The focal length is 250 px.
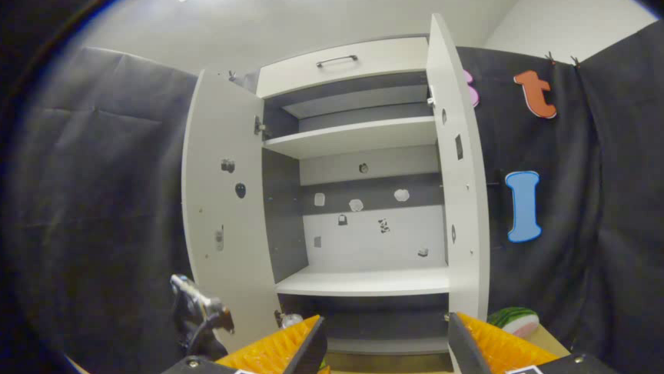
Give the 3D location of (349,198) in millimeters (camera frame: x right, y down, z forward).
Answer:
(59, 43, 843)

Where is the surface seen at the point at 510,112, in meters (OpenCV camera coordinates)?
(0.685, -0.371, 0.764)

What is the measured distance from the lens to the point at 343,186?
85.3cm

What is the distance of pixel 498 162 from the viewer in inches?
30.62

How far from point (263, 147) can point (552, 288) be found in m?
1.282

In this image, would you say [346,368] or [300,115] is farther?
[300,115]

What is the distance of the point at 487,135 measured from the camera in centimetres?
79.2

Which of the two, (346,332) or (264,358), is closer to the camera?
(264,358)

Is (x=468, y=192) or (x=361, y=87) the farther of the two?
(x=361, y=87)

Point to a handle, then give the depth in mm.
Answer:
(337, 61), 627 mm

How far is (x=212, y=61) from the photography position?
5.766 feet

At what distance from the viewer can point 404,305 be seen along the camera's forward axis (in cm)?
77.5

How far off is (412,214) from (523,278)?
60.2 centimetres

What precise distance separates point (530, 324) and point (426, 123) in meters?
0.844

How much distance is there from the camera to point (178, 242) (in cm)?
76.1

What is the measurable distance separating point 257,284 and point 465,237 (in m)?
0.485

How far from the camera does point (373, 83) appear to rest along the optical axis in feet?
2.100

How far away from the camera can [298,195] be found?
87.3 cm
